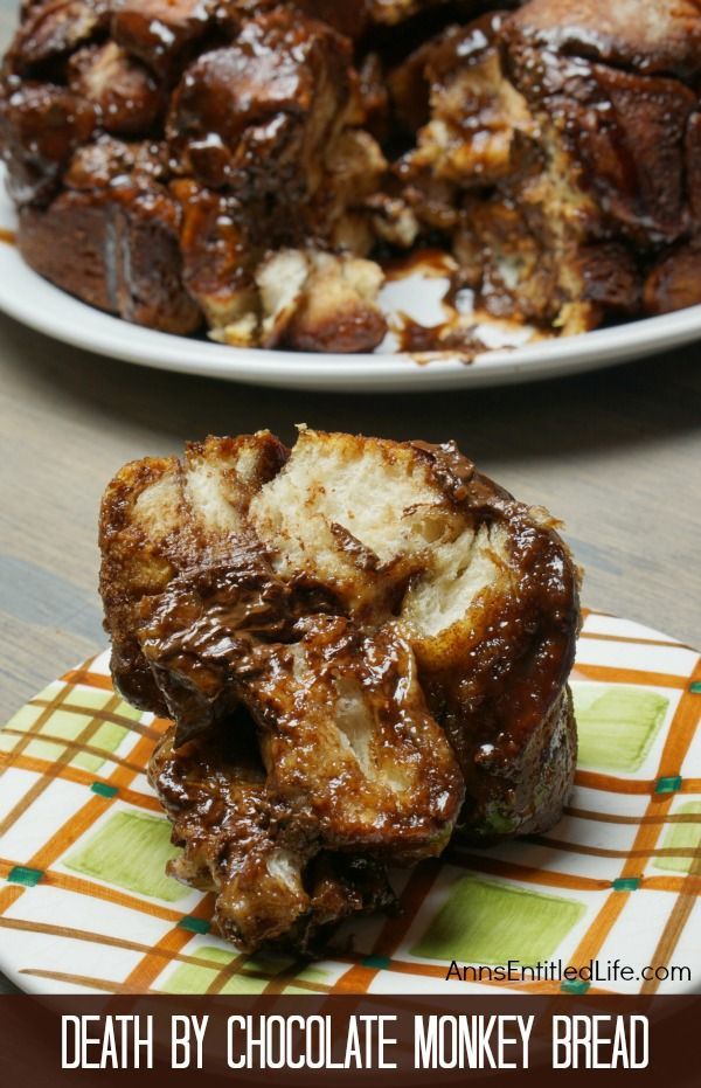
If you stretched a string from the pulled-apart monkey bread at <335, 663> straight to the point at <403, 824>, how long would it be?
~1.4 inches
Depth estimate for the pulled-apart monkey bread at <335, 663>, please.
~17.6 inches
Based on this photo, what's the distance between the point at <217, 788> and the point at <189, 714>?
~0.6 inches
